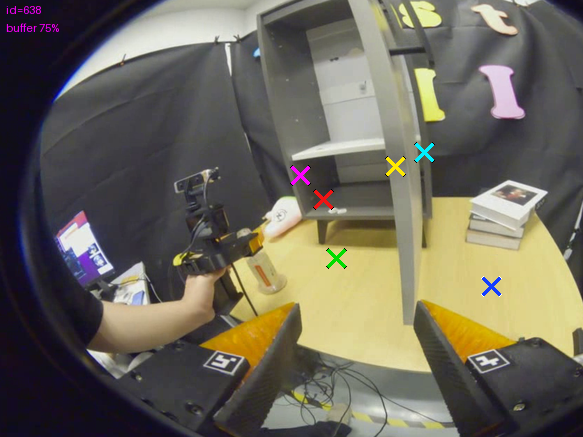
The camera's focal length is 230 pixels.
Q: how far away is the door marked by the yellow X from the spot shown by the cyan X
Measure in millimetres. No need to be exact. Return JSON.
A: {"result_mm": 322}
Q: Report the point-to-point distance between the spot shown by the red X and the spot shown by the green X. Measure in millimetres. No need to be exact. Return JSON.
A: {"result_mm": 205}
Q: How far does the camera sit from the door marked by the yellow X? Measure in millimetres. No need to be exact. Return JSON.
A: {"result_mm": 162}
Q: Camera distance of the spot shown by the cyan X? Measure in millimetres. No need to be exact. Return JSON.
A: {"result_mm": 393}
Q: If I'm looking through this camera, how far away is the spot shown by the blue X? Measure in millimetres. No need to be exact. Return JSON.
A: {"result_mm": 306}
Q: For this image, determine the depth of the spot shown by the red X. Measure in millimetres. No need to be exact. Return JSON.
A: {"result_mm": 663}
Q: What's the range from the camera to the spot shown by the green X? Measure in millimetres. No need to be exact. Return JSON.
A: {"result_mm": 594}
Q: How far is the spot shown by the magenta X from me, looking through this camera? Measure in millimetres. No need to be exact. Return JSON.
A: {"result_mm": 600}
